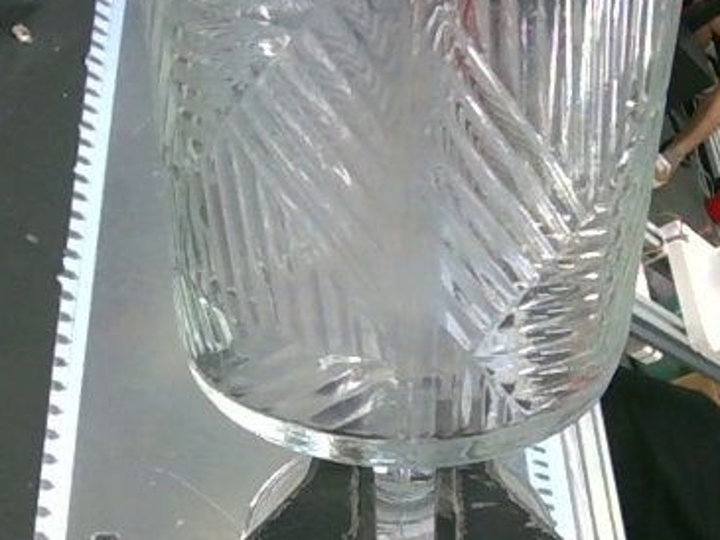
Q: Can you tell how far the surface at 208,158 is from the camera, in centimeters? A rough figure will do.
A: 9 centimeters.
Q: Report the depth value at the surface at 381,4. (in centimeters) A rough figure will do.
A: 8 centimeters.
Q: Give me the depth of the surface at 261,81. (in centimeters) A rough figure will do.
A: 9 centimeters.
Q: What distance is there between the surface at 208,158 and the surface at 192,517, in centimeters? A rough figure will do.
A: 33 centimeters.
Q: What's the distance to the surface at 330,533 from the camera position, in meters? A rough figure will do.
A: 0.09 meters.
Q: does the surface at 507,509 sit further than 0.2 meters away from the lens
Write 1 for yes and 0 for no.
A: 0
